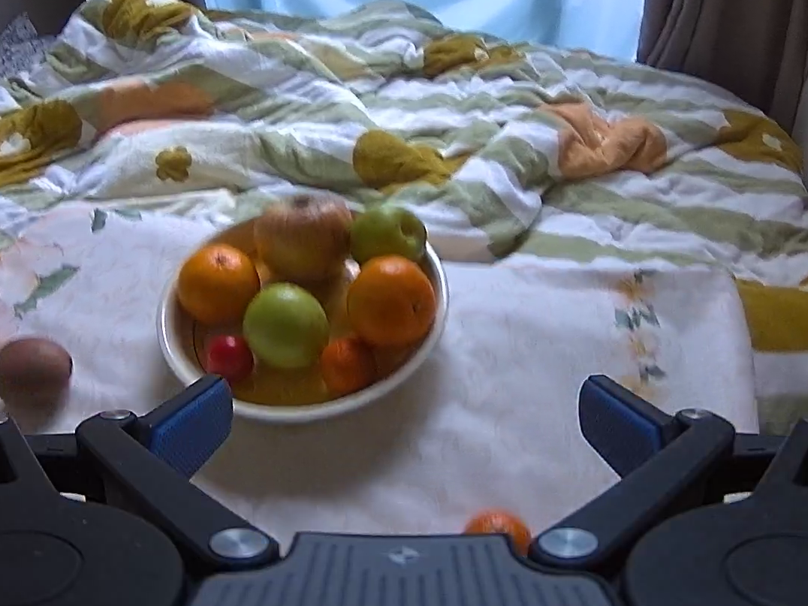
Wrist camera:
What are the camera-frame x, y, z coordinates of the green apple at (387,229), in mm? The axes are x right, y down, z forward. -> (-9, -13, 371)
